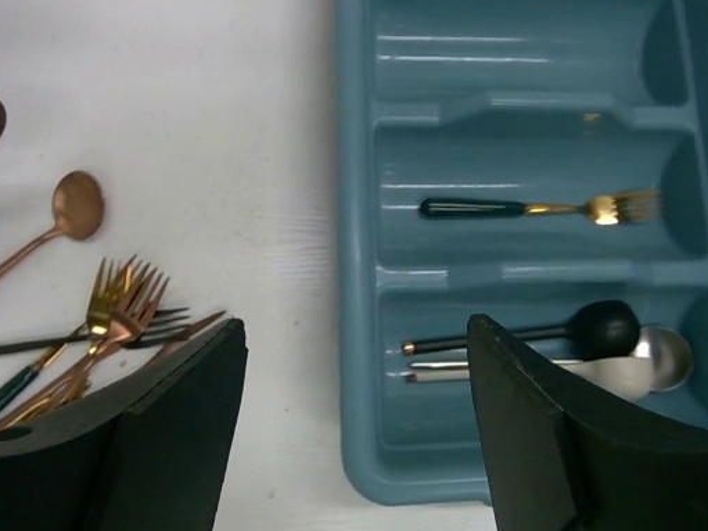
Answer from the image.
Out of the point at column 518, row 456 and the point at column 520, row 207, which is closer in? the point at column 518, row 456
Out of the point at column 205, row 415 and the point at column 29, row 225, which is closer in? the point at column 205, row 415
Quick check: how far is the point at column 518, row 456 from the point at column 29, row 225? 43 centimeters
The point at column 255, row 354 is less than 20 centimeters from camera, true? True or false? false
